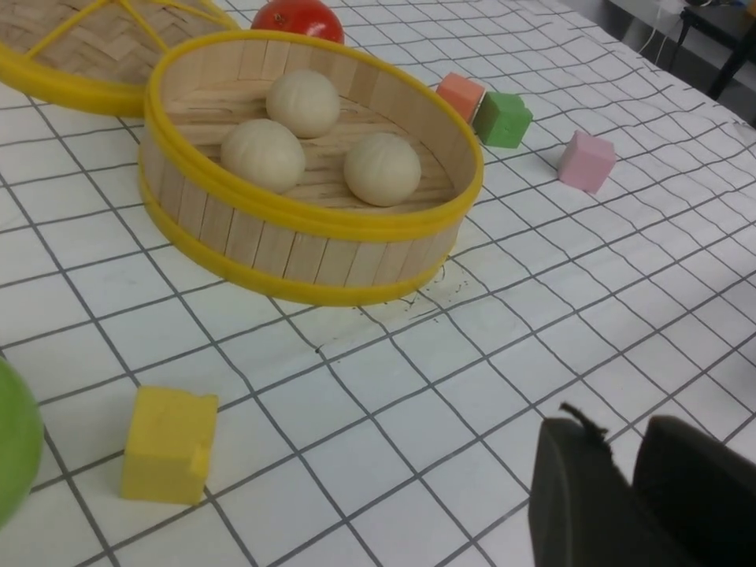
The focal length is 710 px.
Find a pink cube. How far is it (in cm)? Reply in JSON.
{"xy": [587, 158], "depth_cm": 60.4}
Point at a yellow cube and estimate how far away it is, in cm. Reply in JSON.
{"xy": [171, 435], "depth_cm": 29.5}
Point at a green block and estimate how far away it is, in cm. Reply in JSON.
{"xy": [503, 119], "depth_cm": 61.5}
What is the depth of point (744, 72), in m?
1.21
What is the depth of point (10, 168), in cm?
43.8
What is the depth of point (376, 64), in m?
0.54
